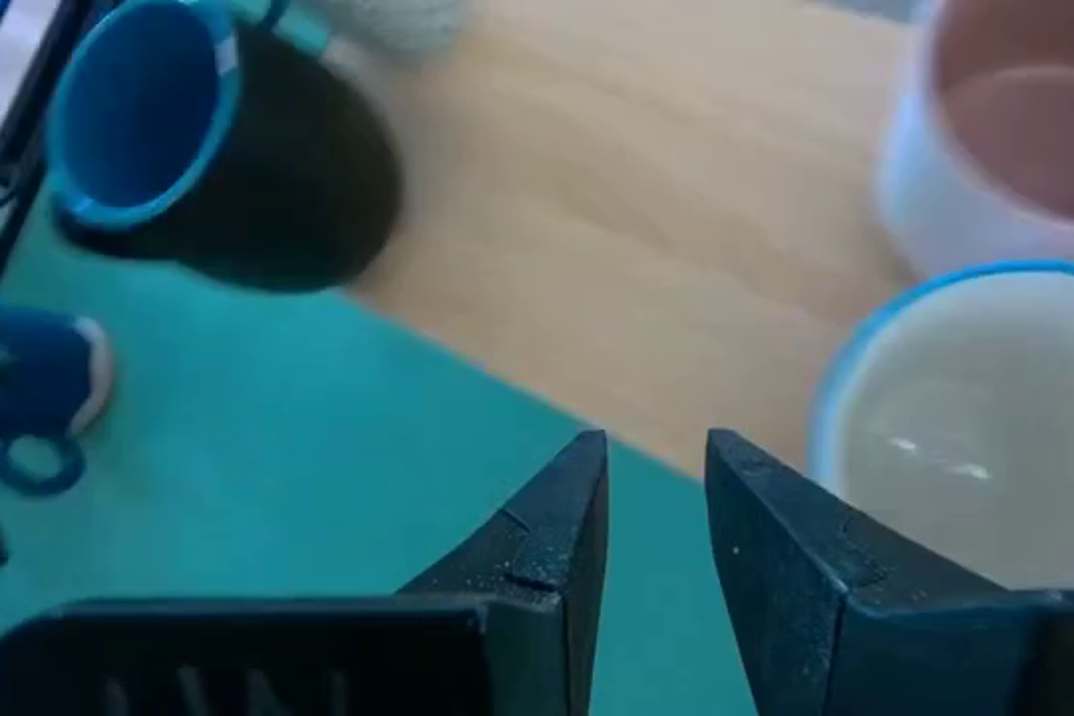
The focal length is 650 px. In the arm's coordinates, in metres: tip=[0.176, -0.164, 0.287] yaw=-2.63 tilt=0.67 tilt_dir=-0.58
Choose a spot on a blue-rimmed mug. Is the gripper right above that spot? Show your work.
Blue-rimmed mug: pixel (1031, 420)
Spot straight below the gripper: (772, 489)
Offset right in the image ~ 0.070 m
Offset up in the image ~ 0.014 m
Image right, in the arm's axes = (cos(yaw), sin(yaw)) = (cos(-2.63), sin(-2.63)) = (-0.872, -0.490)
Image up, in the arm's axes = (-sin(yaw), cos(yaw)) = (0.490, -0.872)
Move = offset right * image right + offset up * image up = 0.070 * (-0.872, -0.490) + 0.014 * (0.490, -0.872) = (-0.054, -0.047) m
New position = tip + move = (0.176, -0.164) + (-0.054, -0.047) = (0.122, -0.211) m
Distance to move = sqrt((-0.054)**2 + (-0.047)**2) = 0.072 m
Lined up (within 0.02 m)? 0.072 >= 0.02, so no
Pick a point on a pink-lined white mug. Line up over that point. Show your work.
Pink-lined white mug: pixel (1065, 156)
Spot straight below the gripper: (772, 489)
Offset right in the image ~ 0.108 m
Offset up in the image ~ 0.115 m
Image right, in the arm's axes = (cos(yaw), sin(yaw)) = (cos(-2.63), sin(-2.63)) = (-0.872, -0.490)
Image up, in the arm's axes = (-sin(yaw), cos(yaw)) = (0.490, -0.872)
Move = offset right * image right + offset up * image up = 0.108 * (-0.872, -0.490) + 0.115 * (0.490, -0.872) = (-0.038, -0.153) m
New position = tip + move = (0.176, -0.164) + (-0.038, -0.153) = (0.138, -0.317) m
Distance to move = sqrt((-0.038)**2 + (-0.153)**2) = 0.158 m
Lined up before moving (within 0.02 m)? 0.158 >= 0.02, so no
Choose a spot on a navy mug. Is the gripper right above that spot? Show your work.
Navy mug: pixel (225, 170)
Spot straight below the gripper: (772, 489)
Offset right in the image ~ -0.157 m
Offset up in the image ~ 0.100 m
Image right, in the arm's axes = (cos(yaw), sin(yaw)) = (cos(-2.63), sin(-2.63)) = (-0.872, -0.490)
Image up, in the arm's axes = (-sin(yaw), cos(yaw)) = (0.490, -0.872)
Move = offset right * image right + offset up * image up = -0.157 * (-0.872, -0.490) + 0.100 * (0.490, -0.872) = (0.186, -0.010) m
New position = tip + move = (0.176, -0.164) + (0.186, -0.010) = (0.362, -0.174) m
Distance to move = sqrt(0.186**2 + (-0.010)**2) = 0.186 m
Lined up (within 0.02 m)? 0.186 >= 0.02, so no
